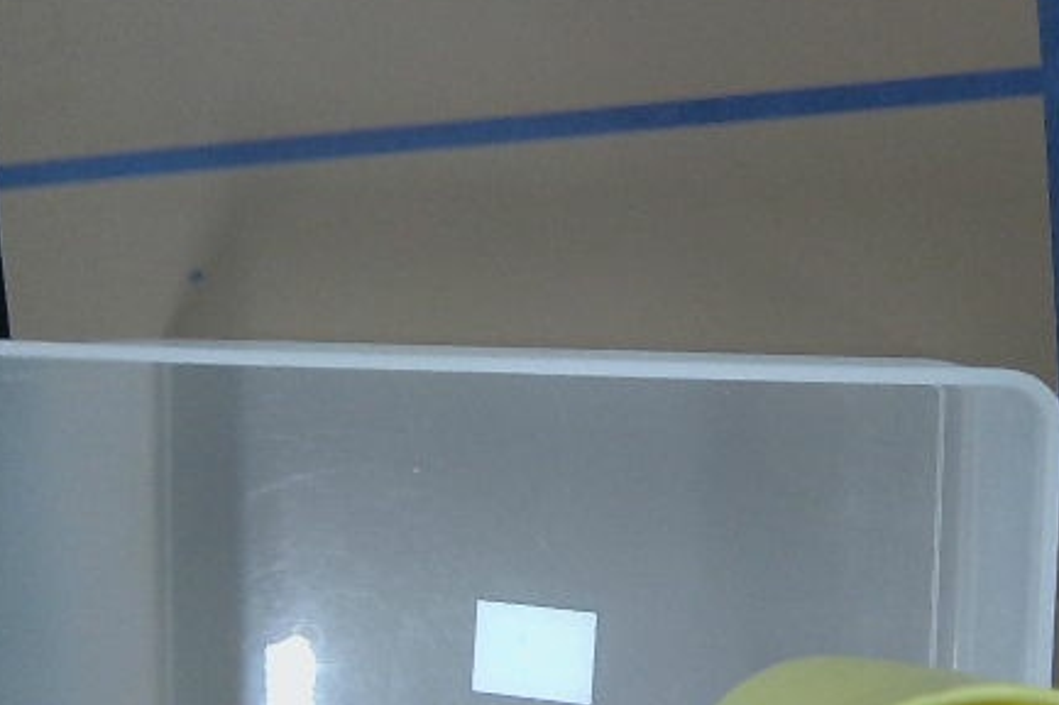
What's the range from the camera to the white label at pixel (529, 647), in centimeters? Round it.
42 cm
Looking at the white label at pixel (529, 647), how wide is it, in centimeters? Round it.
4 cm
